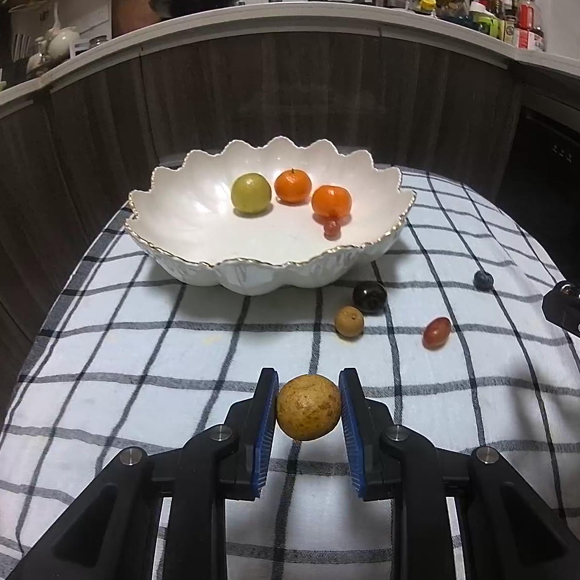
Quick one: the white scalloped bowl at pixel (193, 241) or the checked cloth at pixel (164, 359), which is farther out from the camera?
the white scalloped bowl

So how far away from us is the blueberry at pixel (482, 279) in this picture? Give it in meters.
0.257 meters

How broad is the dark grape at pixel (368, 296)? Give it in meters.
0.028 meters

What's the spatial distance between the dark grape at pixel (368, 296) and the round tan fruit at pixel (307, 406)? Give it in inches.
5.7 inches

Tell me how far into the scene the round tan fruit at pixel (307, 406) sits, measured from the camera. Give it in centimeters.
10.2 centimeters

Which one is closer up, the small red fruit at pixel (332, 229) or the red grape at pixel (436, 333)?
the red grape

